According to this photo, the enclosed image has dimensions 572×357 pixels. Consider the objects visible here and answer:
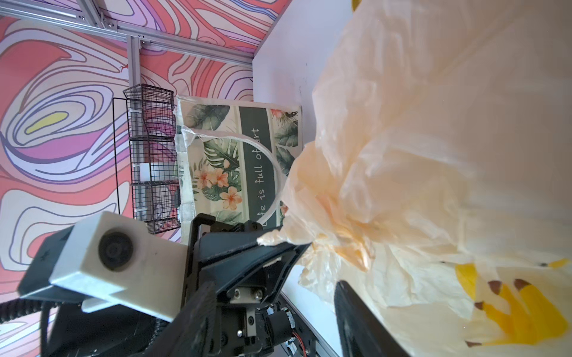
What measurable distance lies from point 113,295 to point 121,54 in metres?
0.763

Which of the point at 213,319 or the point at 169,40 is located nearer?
the point at 213,319

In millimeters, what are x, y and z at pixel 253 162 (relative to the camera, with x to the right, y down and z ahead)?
(-42, -27, 395)

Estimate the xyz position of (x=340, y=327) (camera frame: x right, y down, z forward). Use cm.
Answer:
(2.8, 6.0, 8.5)

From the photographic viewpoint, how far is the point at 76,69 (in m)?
0.574

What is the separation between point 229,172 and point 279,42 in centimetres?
38.1

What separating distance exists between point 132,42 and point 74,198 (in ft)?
1.531

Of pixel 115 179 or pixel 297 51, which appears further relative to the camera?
pixel 115 179

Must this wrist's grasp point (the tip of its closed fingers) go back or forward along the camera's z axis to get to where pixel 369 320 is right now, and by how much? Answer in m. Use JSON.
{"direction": "back", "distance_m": 0.029}

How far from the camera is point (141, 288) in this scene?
0.397 ft

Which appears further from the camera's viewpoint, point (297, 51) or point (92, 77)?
point (92, 77)

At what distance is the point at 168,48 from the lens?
2.180ft

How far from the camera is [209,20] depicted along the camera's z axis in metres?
0.598

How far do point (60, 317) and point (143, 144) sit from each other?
1.903 ft

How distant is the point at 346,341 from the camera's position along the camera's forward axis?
8.0 cm

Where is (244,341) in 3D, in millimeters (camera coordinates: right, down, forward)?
(-24, 122, 158)

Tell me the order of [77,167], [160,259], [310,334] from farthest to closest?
[77,167] > [310,334] > [160,259]

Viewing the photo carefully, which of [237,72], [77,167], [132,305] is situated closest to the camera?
[132,305]

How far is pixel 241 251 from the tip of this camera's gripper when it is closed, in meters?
0.045

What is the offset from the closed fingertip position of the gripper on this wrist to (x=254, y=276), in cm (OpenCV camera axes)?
(-1.4, 2.0, 5.8)

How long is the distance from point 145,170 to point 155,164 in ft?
0.123

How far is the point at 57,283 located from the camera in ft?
0.286

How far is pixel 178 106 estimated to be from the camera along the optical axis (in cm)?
36.0

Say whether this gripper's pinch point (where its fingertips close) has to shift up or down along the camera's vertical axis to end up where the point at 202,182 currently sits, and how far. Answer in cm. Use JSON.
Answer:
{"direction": "up", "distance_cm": 4.2}

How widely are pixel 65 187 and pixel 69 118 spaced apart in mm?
183

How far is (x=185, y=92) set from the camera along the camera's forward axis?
696 mm

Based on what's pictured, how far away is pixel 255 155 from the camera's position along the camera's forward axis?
39.7cm
